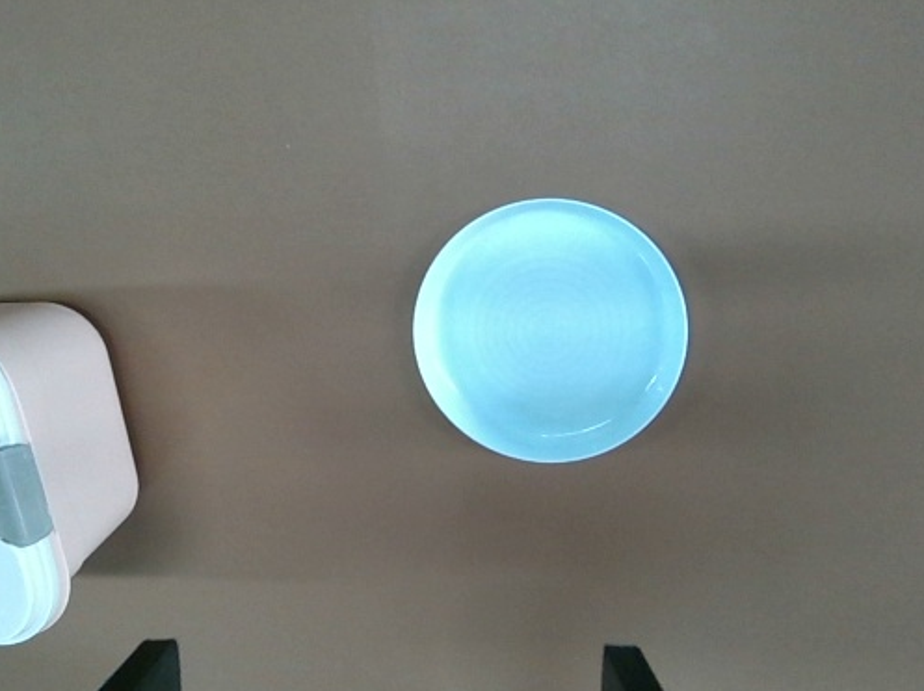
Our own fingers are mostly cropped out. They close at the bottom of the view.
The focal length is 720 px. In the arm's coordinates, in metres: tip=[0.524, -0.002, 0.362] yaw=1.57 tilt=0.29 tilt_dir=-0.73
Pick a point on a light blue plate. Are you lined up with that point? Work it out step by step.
Light blue plate: pixel (549, 331)
Going straight down, the gripper lands at: (524, 321)
Error right in the image ≈ 0.018 m
Error up in the image ≈ -0.006 m
Image right, in the arm's axes = (cos(yaw), sin(yaw)) = (cos(1.57), sin(1.57)) = (0.001, 1.000)
Image up, in the arm's axes = (-sin(yaw), cos(yaw)) = (-1.000, 0.001)
Move = error right × image right + error up × image up = 0.018 × (0.001, 1.000) + (-0.006) × (-1.000, 0.001) = (0.006, 0.018) m
Goal = tip + move = (0.524, -0.002) + (0.006, 0.018) = (0.530, 0.016) m
Distance to move = √(0.006² + 0.018²) = 0.019 m
Lined up (within 0.02 m)? 0.019 < 0.02, so yes
